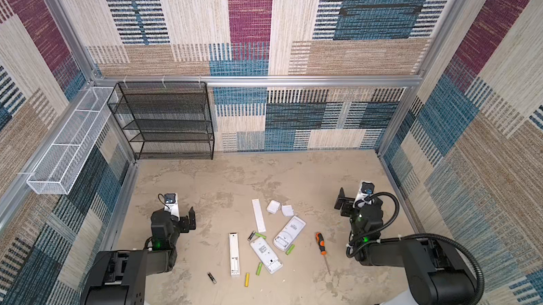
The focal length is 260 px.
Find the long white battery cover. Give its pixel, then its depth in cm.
(257, 205), 105.2 cm
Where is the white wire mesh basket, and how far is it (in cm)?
(64, 156), 75.0 cm
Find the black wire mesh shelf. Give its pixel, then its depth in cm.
(156, 119), 112.2 cm
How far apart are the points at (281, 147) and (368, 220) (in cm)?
64.3
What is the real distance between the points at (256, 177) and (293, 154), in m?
0.244
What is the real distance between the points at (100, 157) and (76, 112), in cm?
22.4
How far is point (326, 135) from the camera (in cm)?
123.5
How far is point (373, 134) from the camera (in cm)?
123.5
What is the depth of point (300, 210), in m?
1.036
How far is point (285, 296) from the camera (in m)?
0.828
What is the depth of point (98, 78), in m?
0.937
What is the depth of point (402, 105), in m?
1.066
